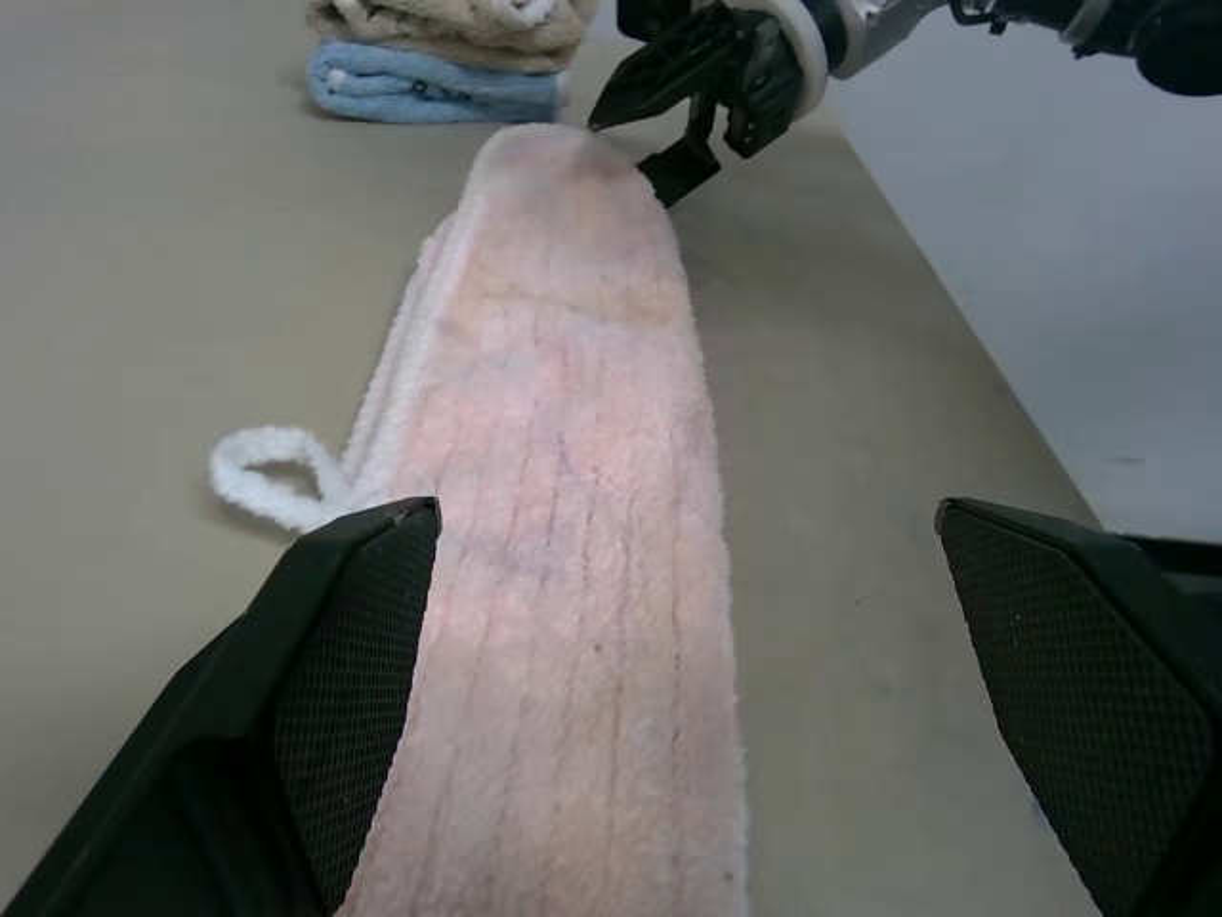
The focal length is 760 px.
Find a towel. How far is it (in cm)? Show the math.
Pixel: (358, 81)
Edge pixels: (308, 75), (558, 106)
Apparent size = √((558 − 308)² + (106 − 75)²) = 252 px
Real size ≈ 13.5 cm
Distance = focal length × real size / apparent size = 760 × 13.5 / 252 = 40.7 cm
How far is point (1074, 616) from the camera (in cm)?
7.3
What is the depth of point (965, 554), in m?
0.099
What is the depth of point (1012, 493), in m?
0.246
